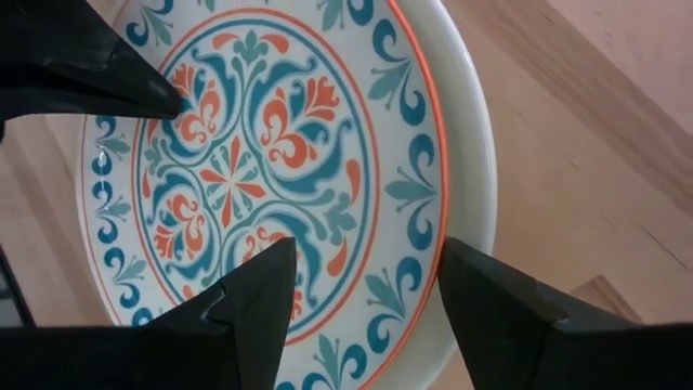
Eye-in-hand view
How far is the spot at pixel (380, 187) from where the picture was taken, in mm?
about 120 millimetres

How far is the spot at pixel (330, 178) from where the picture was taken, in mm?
about 131 millimetres

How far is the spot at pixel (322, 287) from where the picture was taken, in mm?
about 133 millimetres

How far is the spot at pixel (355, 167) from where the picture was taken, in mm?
about 125 millimetres

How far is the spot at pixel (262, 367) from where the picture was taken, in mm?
about 75 millimetres

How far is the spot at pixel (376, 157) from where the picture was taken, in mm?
about 120 millimetres

